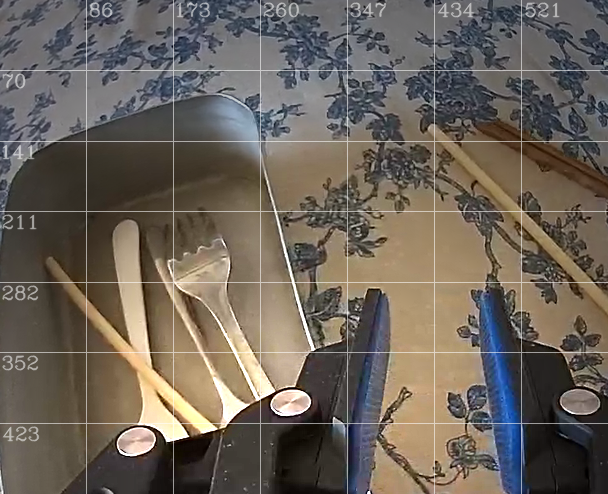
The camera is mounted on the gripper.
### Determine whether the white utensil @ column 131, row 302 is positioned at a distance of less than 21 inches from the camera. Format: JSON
{"answer": true}

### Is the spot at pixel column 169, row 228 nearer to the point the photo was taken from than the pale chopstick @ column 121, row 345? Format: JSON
{"answer": false}

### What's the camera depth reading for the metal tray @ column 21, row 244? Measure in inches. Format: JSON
{"answer_in": 8.1}

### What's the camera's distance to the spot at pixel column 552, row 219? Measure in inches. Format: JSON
{"answer_in": 8.6}

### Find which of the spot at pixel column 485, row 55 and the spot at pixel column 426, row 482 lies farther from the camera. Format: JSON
{"answer": "spot at pixel column 485, row 55"}

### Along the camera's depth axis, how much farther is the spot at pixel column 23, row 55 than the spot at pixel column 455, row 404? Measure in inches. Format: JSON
{"answer_in": 7.1}

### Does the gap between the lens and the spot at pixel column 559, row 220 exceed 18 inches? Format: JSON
{"answer": false}

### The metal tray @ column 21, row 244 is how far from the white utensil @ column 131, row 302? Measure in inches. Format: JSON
{"answer_in": 2.3}

